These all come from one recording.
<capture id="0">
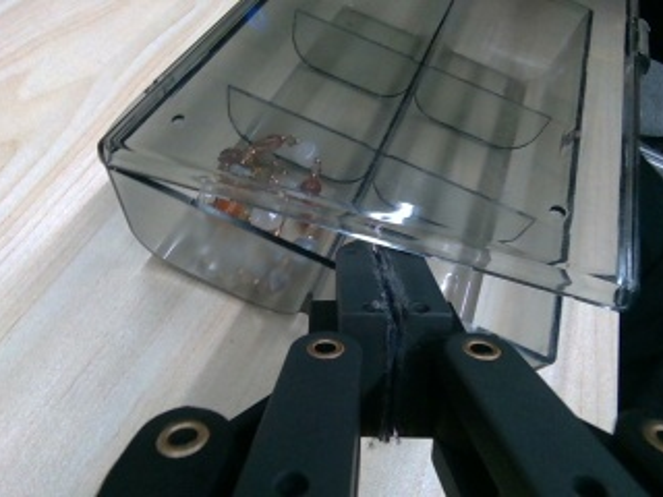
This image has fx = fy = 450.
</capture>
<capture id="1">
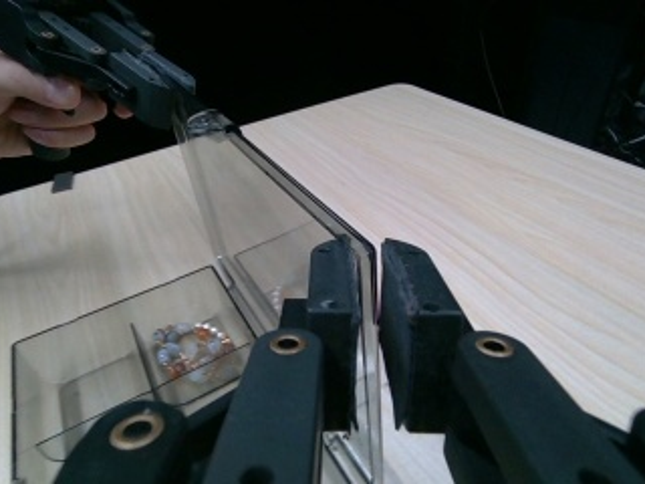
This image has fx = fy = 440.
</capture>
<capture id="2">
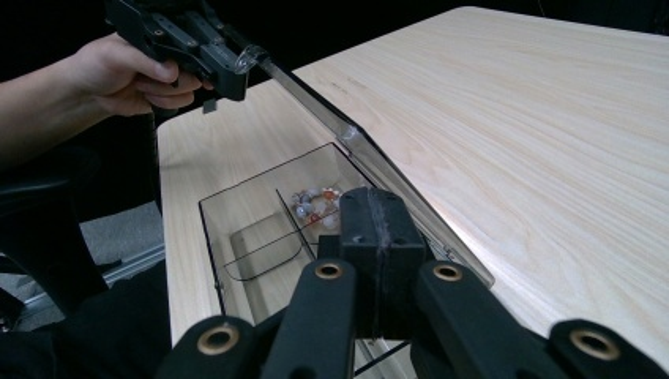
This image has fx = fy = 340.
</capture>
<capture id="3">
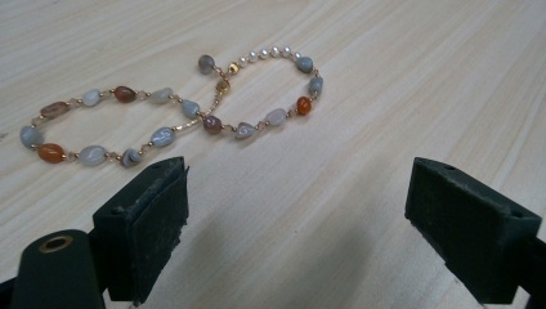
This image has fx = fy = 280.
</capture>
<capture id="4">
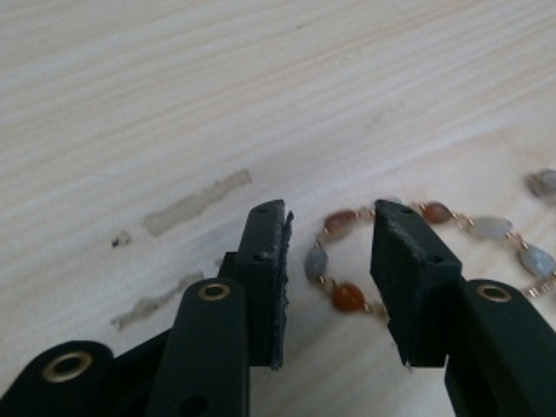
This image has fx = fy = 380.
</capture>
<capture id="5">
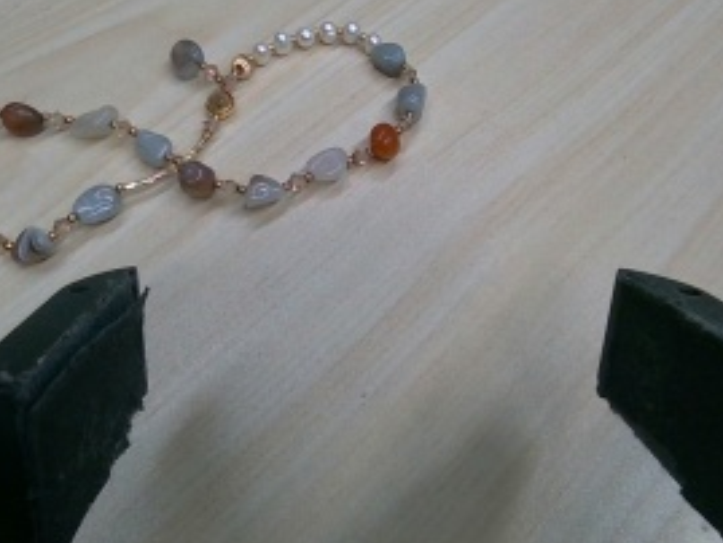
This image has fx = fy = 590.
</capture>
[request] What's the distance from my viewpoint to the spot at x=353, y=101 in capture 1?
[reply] ~65.0 cm
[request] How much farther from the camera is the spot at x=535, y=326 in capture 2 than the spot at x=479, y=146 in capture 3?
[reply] 5.2 cm
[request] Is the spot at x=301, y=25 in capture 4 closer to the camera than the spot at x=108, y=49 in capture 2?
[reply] yes
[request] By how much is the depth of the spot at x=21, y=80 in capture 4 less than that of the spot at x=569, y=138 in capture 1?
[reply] 117.8 cm
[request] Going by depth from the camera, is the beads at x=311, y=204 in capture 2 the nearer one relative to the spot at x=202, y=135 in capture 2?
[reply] yes
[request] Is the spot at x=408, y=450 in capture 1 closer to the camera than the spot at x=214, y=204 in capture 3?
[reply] no
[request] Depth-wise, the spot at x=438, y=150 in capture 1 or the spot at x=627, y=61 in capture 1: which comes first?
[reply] the spot at x=438, y=150 in capture 1
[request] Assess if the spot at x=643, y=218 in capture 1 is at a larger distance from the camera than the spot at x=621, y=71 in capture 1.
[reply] no
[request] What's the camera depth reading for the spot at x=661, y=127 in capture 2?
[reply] ~29.0 cm
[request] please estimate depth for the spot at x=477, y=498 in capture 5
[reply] ~11.1 cm
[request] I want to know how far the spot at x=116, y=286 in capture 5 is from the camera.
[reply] ~8.3 cm
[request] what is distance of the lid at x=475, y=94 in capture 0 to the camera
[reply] ~22.8 cm
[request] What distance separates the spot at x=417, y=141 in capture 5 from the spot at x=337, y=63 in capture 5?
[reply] ~3.4 cm
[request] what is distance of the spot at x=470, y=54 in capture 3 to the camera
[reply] ~17.3 cm
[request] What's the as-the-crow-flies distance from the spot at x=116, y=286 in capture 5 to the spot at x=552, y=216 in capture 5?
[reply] ~10.3 cm
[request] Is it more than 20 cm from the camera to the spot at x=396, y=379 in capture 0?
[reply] no
